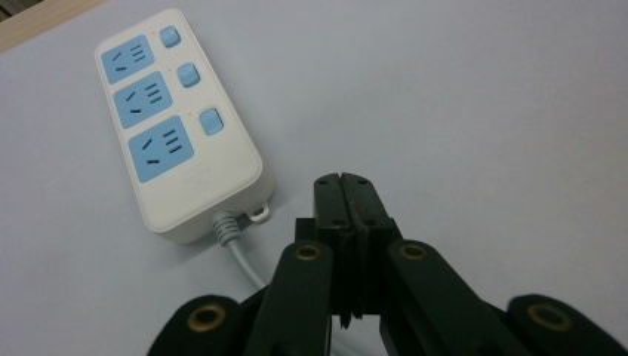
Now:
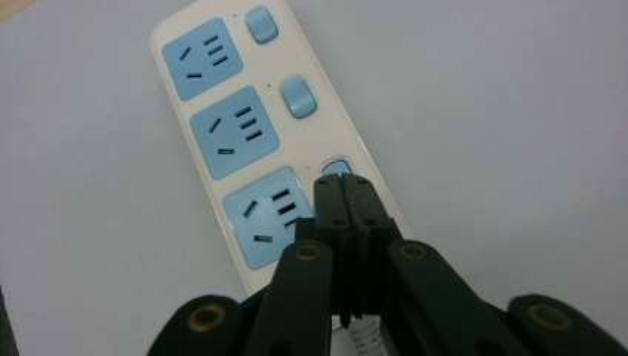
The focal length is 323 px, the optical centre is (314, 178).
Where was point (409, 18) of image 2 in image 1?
[280, 37]
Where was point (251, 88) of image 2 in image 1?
[158, 72]
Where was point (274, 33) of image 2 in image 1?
[177, 40]
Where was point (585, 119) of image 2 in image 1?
[390, 87]
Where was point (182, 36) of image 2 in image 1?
[116, 46]
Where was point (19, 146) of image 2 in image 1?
out of view
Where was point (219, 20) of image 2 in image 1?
[143, 35]
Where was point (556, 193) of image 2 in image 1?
[372, 132]
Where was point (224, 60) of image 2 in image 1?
[142, 58]
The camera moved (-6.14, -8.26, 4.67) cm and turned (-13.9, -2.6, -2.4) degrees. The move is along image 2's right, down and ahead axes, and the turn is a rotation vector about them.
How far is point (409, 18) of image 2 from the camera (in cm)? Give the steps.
In image 1: (280, 37)
Lens distortion: small
Without the rotation = (280, 37) rotated by (13.9, 2.6, 2.4) degrees = (299, -70)
Disparity in x = 299 - 409 = -110 px
Pixels from centre = 299 - 314 = -15 px
Depth = (focal length * move right - pixels from centre * move ahead) / disparity = (323 * (-6.14) - (-15) * 4.67) / (-110) = (-1983.22 - (-70.05)) / (-110) = -1913.17 / (-110) = 17.4 cm
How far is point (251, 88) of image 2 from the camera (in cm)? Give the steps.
In image 1: (158, 72)
Lens distortion: small
Without the rotation = (158, 72) rotated by (13.9, 2.6, 2.4) degrees = (165, -28)
Disparity in y = -28 - 88 = -116 px
Pixels from centre = -28 - 178 = -206 px
Depth = (focal length * move down - pixels from centre * move ahead) / disparity = (323 * (-8.26) - (-206) * 4.67) / (-116) = (-2667.98 - (-962.02)) / (-116) = -1705.96 / (-116) = 14.7 cm
